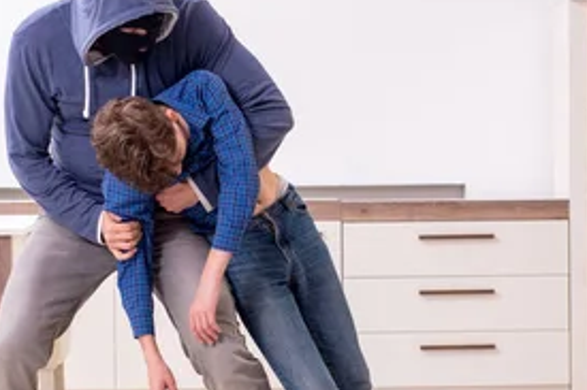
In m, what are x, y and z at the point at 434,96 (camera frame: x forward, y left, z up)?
(6.53, -0.57, 0.40)

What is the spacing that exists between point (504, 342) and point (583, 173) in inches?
27.9

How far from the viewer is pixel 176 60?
3347 mm

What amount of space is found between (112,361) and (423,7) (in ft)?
6.24

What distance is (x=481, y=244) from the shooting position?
6.05 m

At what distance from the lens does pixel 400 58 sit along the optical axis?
653 centimetres

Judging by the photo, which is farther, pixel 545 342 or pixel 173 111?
pixel 545 342

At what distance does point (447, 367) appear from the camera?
6.09m

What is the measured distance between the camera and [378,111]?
6518 mm

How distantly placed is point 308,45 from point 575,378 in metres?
1.70

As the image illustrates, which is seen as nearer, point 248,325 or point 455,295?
point 248,325

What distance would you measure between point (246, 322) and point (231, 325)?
0.34 ft

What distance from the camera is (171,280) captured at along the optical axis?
10.9 feet

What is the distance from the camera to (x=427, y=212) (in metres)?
6.05

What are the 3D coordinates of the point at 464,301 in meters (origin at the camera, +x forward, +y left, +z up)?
(6.07, -0.65, -0.40)

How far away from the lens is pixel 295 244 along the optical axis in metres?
3.45

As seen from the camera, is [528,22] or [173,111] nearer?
[173,111]

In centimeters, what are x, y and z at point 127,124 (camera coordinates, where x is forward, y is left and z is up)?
(307, 32, 13)

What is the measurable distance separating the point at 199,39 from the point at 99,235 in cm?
46

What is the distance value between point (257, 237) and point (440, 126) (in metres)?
3.24

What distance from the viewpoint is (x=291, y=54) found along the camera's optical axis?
21.3 ft
